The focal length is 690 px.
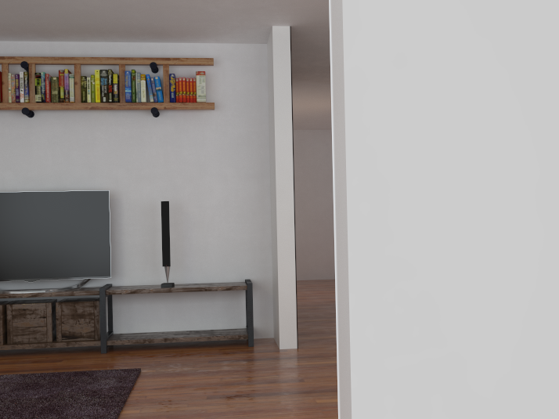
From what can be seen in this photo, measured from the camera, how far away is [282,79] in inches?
213

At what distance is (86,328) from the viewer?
5.48 metres

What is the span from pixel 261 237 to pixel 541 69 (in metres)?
4.99

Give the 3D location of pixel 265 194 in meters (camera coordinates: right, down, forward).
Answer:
(-0.12, -0.13, 5.92)

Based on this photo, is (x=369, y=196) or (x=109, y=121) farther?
(x=109, y=121)

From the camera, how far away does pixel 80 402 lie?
12.6ft

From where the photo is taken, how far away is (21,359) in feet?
17.2

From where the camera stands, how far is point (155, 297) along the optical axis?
5.82m

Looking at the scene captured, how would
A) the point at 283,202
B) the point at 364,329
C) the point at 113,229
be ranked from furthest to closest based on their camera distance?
the point at 113,229 > the point at 283,202 > the point at 364,329

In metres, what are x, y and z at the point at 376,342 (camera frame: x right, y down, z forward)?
(0.13, 0.18, 0.94)

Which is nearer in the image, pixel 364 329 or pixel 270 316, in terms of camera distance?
pixel 364 329

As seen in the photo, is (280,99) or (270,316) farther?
(270,316)

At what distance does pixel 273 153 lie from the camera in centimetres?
554

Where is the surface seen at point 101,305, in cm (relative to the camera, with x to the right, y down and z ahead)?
(-138, 75, 541)

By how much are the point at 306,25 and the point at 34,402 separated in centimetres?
332

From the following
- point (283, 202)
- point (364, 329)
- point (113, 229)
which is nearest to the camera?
point (364, 329)

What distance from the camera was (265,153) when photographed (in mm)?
5929

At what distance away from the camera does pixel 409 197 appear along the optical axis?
0.94 m

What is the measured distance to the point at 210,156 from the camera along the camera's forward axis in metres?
5.89

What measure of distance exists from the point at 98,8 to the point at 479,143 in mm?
4443

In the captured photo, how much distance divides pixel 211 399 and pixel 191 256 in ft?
6.84

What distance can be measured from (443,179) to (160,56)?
5.21 metres

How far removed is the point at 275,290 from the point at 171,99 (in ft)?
5.78
